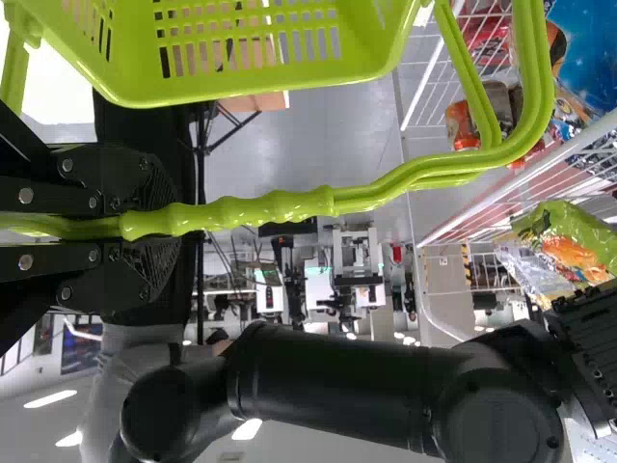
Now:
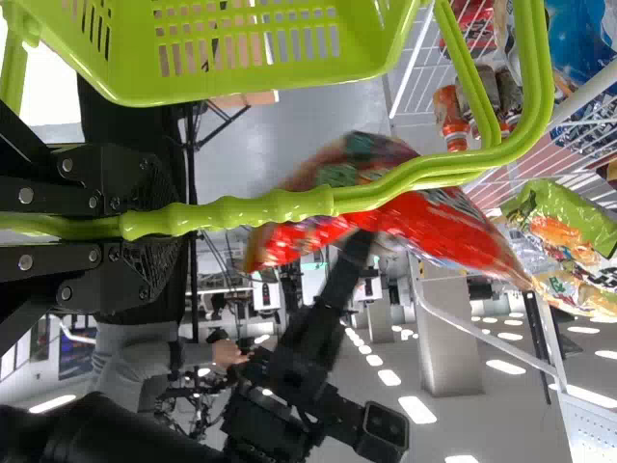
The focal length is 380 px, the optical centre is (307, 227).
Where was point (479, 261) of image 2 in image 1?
moved
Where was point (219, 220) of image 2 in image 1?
moved
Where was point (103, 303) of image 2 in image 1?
on the gripper
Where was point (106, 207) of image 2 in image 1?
on the gripper
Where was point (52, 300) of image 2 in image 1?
on the gripper
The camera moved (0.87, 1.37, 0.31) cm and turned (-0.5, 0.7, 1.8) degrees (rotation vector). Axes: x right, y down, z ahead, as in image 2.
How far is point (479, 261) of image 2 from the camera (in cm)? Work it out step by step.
In image 1: it moved, so can't triangulate
Depth ≈ 23.8 cm
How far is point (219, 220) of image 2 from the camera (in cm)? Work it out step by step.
In image 1: it moved, so can't triangulate
Depth ≈ 13.9 cm
